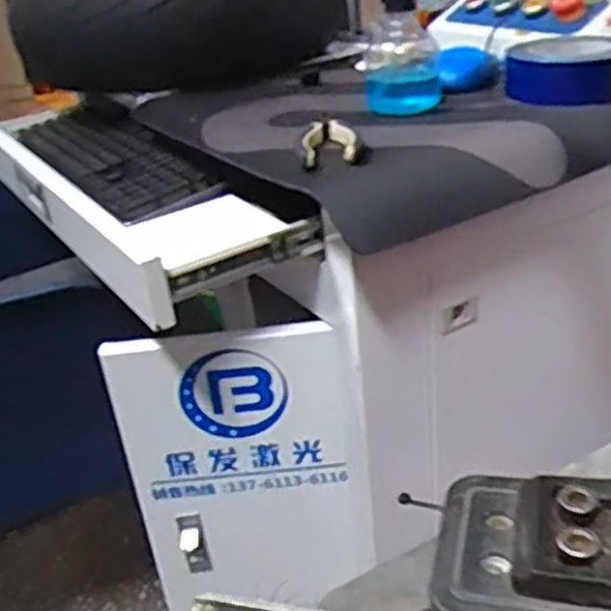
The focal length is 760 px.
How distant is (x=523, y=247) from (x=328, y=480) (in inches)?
11.66

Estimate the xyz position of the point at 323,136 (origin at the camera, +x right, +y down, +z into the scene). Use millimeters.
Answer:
(17, -156, 709)

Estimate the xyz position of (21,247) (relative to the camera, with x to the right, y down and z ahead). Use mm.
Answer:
(-387, -78, 1047)

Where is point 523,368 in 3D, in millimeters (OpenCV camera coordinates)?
(215, 63, 748)

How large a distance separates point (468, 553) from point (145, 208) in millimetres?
537

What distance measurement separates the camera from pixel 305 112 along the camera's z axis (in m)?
0.81

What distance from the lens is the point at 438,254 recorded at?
2.208ft

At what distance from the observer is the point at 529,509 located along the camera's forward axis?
259mm

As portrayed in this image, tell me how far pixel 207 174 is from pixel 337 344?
0.22 meters

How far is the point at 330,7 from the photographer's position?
1155mm

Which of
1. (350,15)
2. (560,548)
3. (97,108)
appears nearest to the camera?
(560,548)

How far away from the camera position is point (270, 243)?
641mm

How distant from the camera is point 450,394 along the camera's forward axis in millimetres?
745

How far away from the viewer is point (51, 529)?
1.21 metres

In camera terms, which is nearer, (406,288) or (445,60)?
(406,288)

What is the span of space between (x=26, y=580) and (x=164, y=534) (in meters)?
0.60

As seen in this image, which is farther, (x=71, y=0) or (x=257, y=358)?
(x=71, y=0)

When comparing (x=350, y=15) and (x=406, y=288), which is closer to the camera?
(x=406, y=288)

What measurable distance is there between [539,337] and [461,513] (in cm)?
50.0

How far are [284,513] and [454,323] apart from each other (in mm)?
260

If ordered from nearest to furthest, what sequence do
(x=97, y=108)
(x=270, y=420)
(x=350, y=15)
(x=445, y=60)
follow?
(x=270, y=420), (x=445, y=60), (x=97, y=108), (x=350, y=15)

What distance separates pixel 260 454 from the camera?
0.74m

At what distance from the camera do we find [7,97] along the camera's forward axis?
6.837 ft
